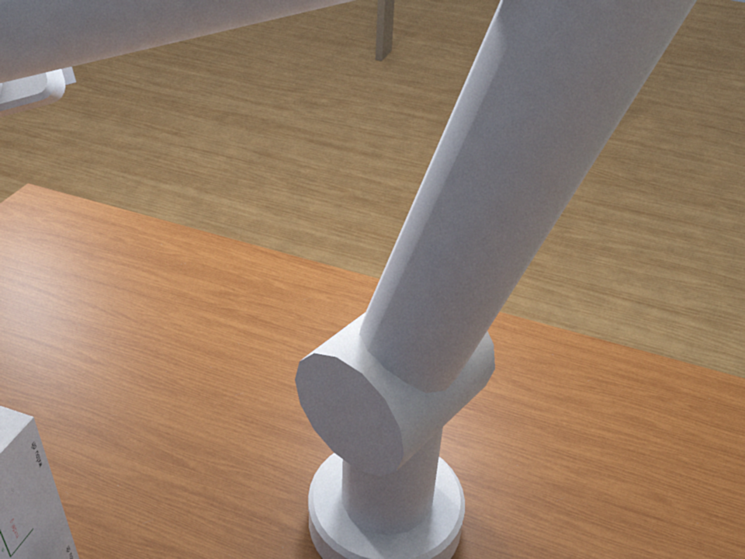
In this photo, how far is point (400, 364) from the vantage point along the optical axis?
1.693 ft

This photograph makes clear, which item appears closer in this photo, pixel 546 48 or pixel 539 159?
pixel 546 48

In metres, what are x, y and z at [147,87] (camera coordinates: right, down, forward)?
(-0.880, -0.749, 3.223)

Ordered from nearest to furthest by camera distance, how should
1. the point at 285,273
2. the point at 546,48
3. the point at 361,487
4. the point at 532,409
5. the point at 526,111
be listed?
the point at 546,48
the point at 526,111
the point at 361,487
the point at 532,409
the point at 285,273

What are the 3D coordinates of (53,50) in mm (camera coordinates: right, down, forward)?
(-178, -127, 460)

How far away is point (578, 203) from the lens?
8.811 feet

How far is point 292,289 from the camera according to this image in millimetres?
925

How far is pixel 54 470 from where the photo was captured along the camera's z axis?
28.36 inches

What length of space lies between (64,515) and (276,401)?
9.23 inches

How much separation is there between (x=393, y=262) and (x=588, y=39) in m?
0.191

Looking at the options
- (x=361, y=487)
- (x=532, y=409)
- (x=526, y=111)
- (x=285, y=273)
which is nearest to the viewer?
(x=526, y=111)

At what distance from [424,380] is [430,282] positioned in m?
0.089

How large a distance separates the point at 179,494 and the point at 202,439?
0.203ft

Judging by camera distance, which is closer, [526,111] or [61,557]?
[526,111]

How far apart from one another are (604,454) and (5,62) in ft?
1.913

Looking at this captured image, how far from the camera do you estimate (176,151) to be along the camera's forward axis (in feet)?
9.357

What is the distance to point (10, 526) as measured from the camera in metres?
0.550

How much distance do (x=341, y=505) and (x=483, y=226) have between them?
330 mm

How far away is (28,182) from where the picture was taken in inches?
104.88

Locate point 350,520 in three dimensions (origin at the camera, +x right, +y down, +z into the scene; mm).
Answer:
(-17, 190, 650)

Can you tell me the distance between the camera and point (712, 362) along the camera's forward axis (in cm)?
212.1

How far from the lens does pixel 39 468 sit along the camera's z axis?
0.566 meters

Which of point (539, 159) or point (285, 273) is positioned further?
point (285, 273)
